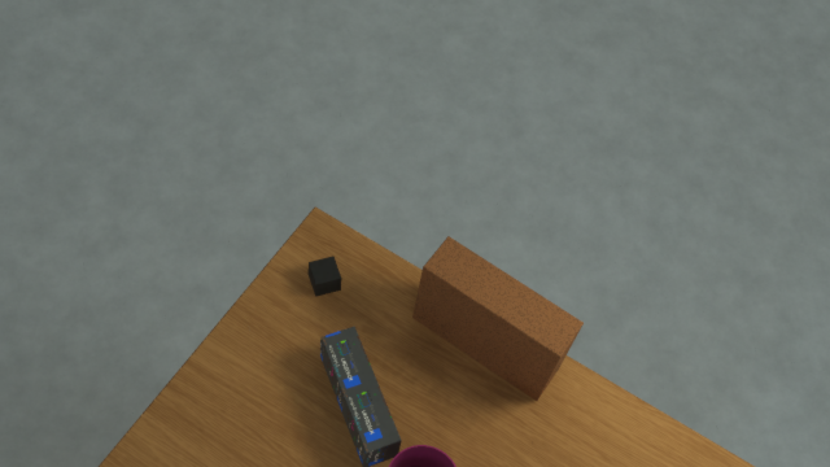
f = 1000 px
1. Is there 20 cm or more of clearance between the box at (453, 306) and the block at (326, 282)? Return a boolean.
False
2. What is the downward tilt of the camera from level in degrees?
58°.
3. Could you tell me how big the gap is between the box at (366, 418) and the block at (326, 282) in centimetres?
7 cm.
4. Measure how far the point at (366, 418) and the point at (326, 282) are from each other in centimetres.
18 cm.
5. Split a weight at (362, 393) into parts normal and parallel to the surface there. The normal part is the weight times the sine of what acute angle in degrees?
90°.
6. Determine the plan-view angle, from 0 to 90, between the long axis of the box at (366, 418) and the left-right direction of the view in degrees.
68°.
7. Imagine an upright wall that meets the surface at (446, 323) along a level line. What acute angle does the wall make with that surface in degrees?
0°.
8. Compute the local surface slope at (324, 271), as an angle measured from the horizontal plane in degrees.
0°.
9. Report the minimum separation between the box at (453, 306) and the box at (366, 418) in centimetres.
8 cm.
